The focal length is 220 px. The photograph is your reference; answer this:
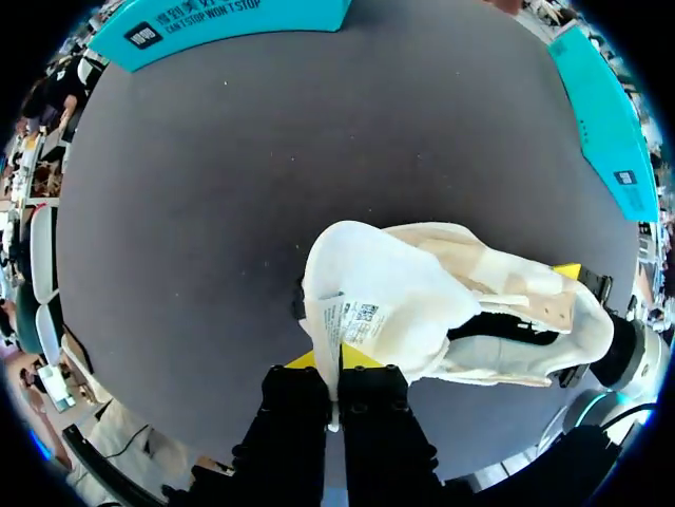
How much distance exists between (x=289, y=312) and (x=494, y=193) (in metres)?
0.22

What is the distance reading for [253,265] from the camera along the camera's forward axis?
0.18m

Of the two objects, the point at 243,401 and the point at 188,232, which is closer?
the point at 188,232

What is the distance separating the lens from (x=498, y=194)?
0.558 feet

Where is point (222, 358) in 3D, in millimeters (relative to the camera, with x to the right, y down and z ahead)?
(-118, 103, 193)

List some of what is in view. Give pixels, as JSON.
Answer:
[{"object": "raised tongue", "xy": [380, 301]}]

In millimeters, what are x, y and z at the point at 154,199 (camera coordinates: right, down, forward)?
(-193, -63, 173)

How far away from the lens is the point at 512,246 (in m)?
0.18

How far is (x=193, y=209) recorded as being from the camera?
0.574 feet

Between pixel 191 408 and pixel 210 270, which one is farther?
pixel 191 408

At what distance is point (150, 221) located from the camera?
17.6cm

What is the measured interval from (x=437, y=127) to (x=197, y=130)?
23.1cm

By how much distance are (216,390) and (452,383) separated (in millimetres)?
270

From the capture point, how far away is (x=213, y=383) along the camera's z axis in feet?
0.65

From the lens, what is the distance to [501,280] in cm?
15.7

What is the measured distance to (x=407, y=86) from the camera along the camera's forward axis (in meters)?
0.16

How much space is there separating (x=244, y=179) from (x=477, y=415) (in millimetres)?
399
